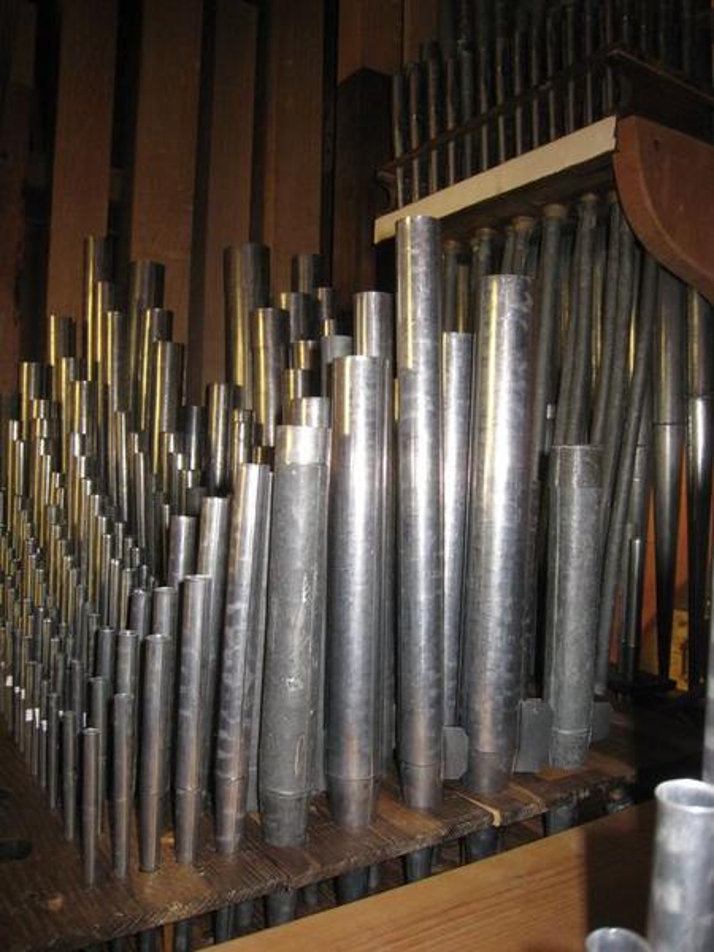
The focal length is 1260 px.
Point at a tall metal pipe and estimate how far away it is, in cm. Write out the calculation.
Location: (421, 511)
Opposite edges: (421, 216), (421, 806)
Size in the image = 806 - 216 = 590 px
Actual size: about 80.0 cm
Distance from the camera = focal length * actual size / size in the image = 1260 * 80.0 / 590 = 170.8 cm
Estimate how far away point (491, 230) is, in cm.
243.6
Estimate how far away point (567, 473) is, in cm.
181.1
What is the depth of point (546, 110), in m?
2.31
